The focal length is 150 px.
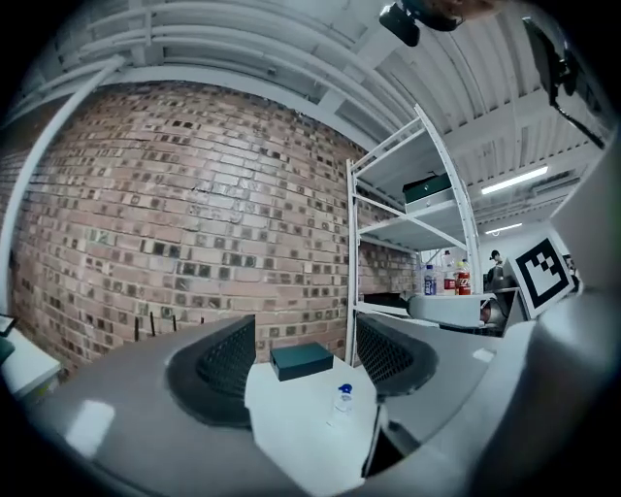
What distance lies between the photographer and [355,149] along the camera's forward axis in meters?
1.161

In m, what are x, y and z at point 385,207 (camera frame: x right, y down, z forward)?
(0.370, -0.184, 0.659)

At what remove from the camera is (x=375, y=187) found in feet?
3.500

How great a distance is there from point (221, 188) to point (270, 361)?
0.804 m

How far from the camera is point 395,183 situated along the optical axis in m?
0.982

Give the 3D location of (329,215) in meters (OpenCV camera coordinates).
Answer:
(0.115, -0.171, 0.852)

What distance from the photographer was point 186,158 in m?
0.511

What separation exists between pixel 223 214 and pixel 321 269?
0.539m

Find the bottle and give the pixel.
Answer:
(342, 405)

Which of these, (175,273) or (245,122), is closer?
(175,273)

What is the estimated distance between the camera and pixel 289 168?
77.7 centimetres

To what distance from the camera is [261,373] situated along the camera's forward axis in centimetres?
45.1

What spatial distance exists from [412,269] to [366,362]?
155.2 centimetres

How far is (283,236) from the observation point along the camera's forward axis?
2.266 ft

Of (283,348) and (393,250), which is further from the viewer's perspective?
(393,250)

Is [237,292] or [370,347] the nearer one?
[370,347]

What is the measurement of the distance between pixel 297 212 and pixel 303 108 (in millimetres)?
960

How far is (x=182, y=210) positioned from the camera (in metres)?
0.488
